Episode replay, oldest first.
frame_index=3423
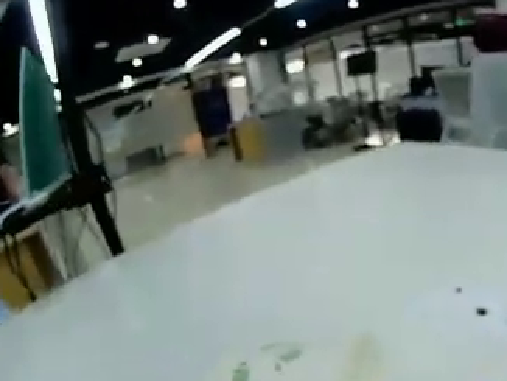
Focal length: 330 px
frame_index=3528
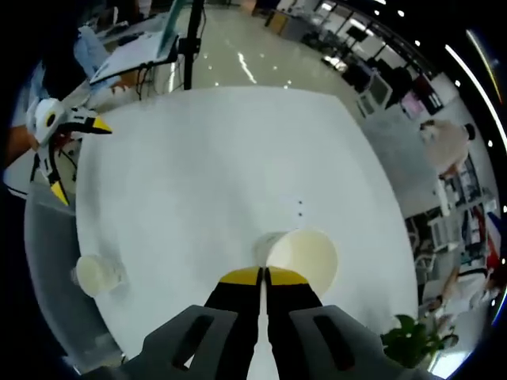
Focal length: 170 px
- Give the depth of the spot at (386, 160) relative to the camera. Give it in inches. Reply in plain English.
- The spot at (386, 160) has a depth from the camera of 27.4 inches.
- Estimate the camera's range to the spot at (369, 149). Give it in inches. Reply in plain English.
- The distance between the lens and the spot at (369, 149) is 27.7 inches.
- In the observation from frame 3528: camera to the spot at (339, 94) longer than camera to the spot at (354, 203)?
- Yep.
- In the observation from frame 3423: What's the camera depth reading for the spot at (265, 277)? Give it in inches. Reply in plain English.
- The picture puts the spot at (265, 277) at a depth of 13.3 inches.
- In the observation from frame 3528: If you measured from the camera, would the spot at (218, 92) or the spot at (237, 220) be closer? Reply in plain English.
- Of the spot at (218, 92) and the spot at (237, 220), the one in front from the camera's view is the spot at (237, 220).
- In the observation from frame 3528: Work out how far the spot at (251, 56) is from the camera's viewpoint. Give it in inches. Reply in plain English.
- From the lens, the spot at (251, 56) is about 83.9 inches away.
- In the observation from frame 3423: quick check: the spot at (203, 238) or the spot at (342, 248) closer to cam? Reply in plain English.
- Of the spot at (203, 238) and the spot at (342, 248), the one in front from the camera's view is the spot at (342, 248).
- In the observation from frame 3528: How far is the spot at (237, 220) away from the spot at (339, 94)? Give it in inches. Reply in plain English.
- A straight line from the spot at (237, 220) to the spot at (339, 94) would be 131.2 inches long.
